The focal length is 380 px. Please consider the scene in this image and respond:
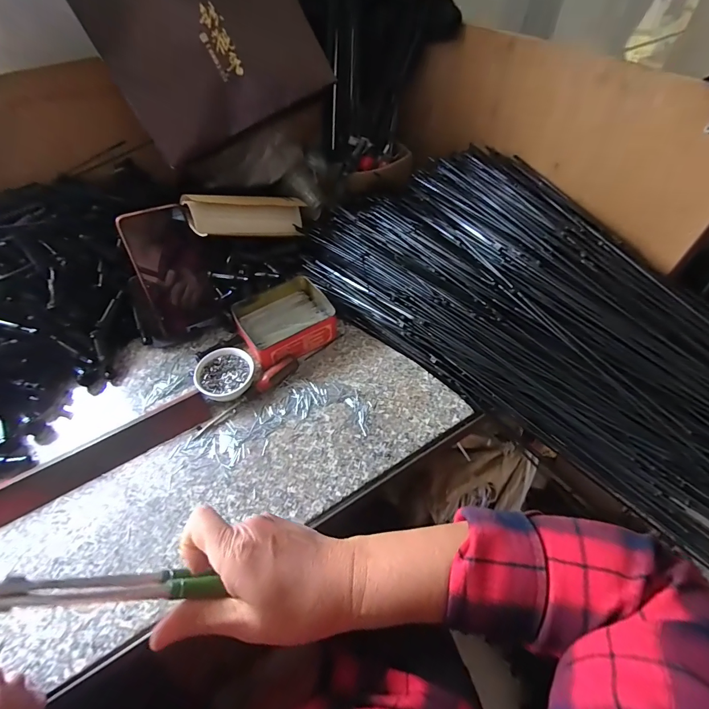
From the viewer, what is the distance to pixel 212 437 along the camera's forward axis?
455 millimetres

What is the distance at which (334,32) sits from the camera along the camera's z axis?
61.4 cm

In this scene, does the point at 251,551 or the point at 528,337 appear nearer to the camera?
the point at 251,551

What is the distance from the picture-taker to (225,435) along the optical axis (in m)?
0.457

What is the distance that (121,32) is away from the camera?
43.8 centimetres

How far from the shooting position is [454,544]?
0.856 feet

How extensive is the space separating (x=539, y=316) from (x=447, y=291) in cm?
11.2

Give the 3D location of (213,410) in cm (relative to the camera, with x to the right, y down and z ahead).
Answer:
(-18.1, 7.1, 48.5)

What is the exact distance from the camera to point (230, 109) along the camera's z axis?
522 millimetres

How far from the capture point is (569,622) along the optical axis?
236mm

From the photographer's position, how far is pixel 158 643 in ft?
0.716

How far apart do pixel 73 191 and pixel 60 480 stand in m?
0.401

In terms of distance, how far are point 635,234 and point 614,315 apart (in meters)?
0.171

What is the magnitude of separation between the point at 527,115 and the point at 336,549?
2.109 ft

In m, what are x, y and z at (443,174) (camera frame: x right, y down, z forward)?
(0.139, -0.283, 0.587)

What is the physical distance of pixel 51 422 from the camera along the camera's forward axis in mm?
472

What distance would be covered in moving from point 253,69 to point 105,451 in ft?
1.778

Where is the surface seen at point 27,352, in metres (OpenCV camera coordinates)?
(-0.422, -0.003, 0.475)

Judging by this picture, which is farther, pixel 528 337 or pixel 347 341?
pixel 347 341

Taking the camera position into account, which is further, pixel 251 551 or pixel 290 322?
pixel 290 322

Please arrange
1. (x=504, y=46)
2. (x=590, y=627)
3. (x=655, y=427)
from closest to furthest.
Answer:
(x=590, y=627) → (x=655, y=427) → (x=504, y=46)

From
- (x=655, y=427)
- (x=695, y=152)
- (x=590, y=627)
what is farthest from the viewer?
(x=695, y=152)

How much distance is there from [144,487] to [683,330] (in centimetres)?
61.1
